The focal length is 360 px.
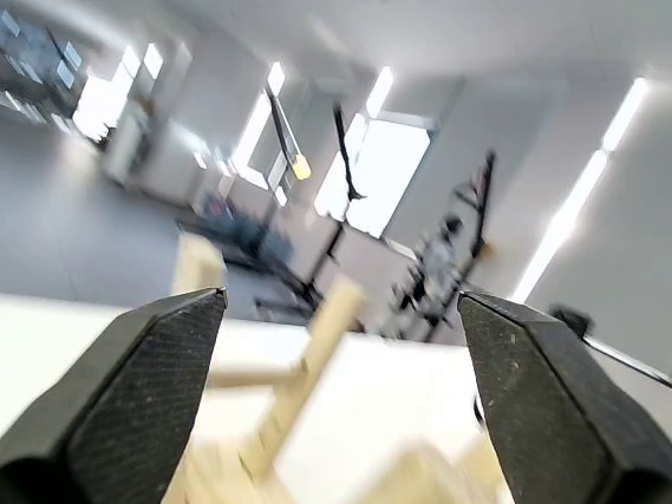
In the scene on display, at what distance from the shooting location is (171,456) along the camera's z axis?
0.076 meters

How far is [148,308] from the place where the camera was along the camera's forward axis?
0.247ft

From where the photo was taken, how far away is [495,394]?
0.079 meters

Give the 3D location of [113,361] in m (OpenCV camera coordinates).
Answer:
(-0.036, 0.018, 0.059)

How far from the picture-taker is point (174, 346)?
0.241 feet

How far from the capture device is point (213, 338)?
100mm

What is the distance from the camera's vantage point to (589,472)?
7.5 cm

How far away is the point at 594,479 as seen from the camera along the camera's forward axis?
7.5 cm

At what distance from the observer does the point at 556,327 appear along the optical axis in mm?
74

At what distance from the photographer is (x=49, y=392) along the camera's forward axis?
0.195 ft
